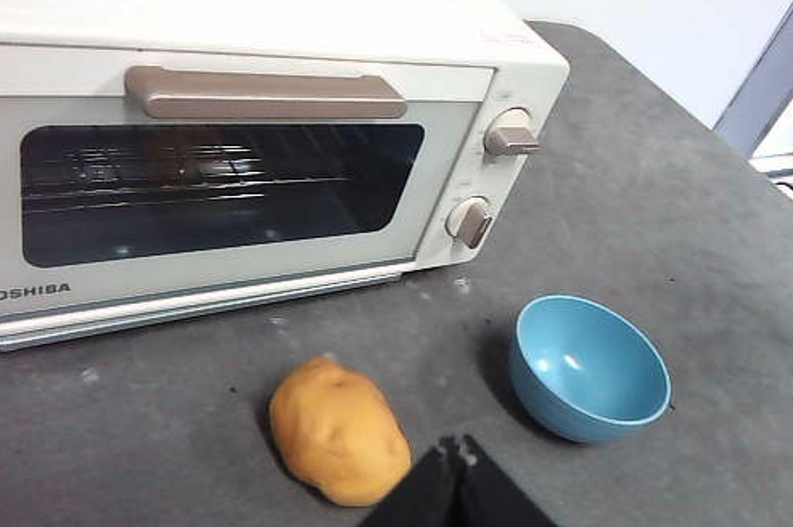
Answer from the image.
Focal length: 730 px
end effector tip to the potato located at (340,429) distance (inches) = 11
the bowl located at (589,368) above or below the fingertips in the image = above
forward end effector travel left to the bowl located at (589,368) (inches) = 16
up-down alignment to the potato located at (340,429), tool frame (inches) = down by 5
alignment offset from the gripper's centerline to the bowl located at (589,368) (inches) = right by 4 and down by 7
